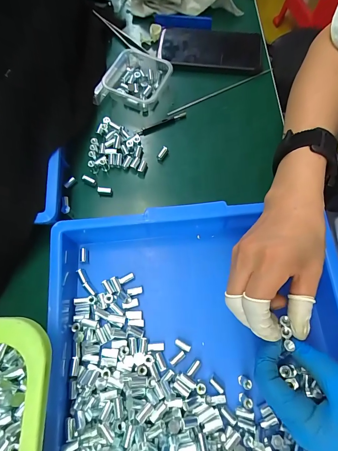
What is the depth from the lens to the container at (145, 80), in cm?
39.3
